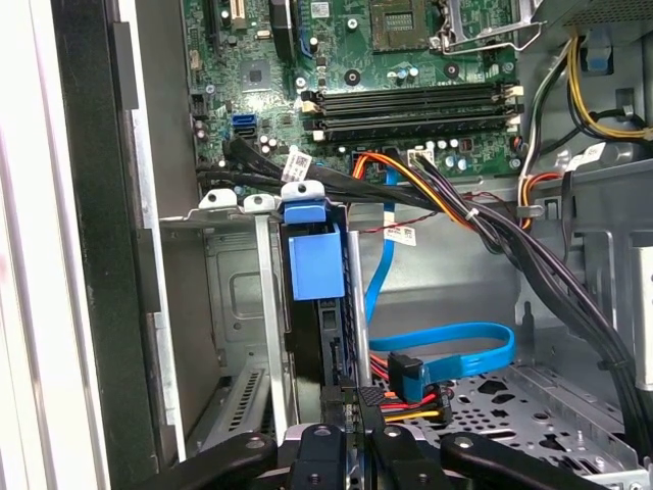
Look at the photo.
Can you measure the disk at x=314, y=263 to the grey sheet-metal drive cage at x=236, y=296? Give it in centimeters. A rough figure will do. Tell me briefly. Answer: 17 centimeters
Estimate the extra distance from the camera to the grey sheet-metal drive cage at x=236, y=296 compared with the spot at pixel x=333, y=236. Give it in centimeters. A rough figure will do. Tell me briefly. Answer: Approximately 15 centimeters.
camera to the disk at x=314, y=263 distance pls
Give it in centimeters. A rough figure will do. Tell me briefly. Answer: It's 17 centimeters away.
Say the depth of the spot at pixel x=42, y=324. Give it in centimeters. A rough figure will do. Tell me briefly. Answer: 32 centimeters, roughly.
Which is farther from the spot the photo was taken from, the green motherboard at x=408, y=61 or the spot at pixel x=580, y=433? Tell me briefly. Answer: The green motherboard at x=408, y=61 is deeper.
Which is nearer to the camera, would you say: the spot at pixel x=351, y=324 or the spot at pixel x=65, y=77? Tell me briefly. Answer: The closer one is the spot at pixel x=65, y=77.
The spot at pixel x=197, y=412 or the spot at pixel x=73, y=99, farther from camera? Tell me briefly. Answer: The spot at pixel x=197, y=412, it's more distant.
